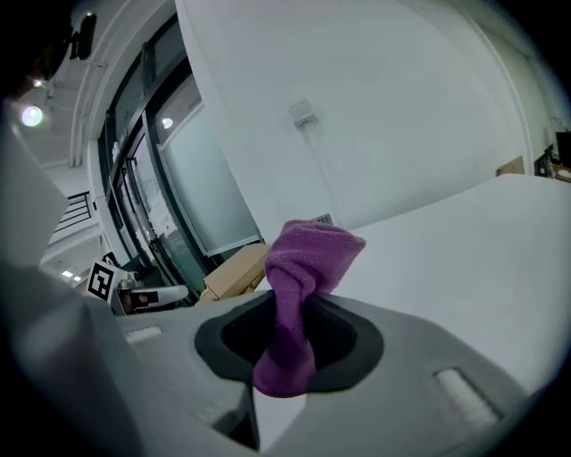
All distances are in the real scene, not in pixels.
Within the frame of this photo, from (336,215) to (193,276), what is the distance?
175.8 cm

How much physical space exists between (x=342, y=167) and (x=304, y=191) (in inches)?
6.94

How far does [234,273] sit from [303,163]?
0.505 metres

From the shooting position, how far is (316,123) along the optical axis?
1.469 feet

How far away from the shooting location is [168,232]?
4.213 feet

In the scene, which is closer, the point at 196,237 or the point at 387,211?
the point at 387,211

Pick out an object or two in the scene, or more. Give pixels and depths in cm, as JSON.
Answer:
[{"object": "cloth", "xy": [299, 277], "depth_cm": 9.5}]

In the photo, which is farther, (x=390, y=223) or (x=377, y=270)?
(x=390, y=223)

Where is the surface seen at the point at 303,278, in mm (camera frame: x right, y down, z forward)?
(12, 39, 95)

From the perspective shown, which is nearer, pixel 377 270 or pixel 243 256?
pixel 377 270

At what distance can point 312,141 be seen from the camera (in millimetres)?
474

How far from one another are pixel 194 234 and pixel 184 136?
3.122 feet

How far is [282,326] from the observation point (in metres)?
0.089

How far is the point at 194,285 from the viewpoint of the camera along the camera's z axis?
1.487 meters

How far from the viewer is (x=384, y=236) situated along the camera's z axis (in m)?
0.354

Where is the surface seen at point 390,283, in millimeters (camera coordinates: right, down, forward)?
(199, 112, 212)

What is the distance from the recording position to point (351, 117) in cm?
40.6

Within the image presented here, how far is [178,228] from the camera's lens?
3.647 ft
